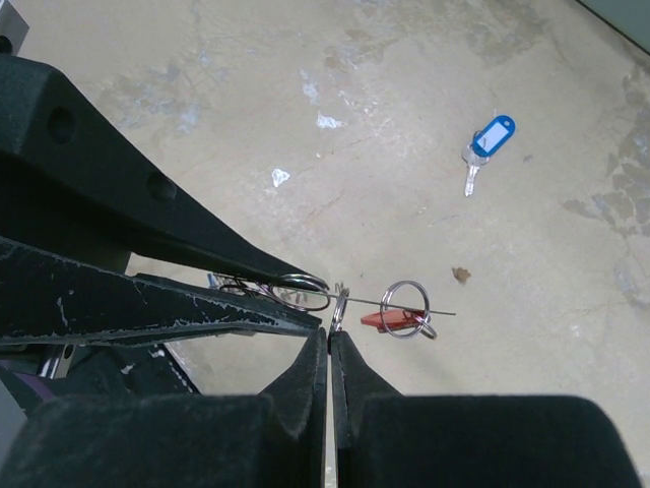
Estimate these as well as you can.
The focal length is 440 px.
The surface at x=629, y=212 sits 40 centimetres from the camera.
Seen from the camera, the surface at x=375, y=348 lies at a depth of 39 centimetres.
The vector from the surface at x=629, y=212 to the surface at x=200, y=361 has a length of 41 centimetres.
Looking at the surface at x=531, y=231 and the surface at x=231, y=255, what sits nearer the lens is the surface at x=231, y=255.
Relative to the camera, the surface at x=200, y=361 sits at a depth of 40 centimetres.
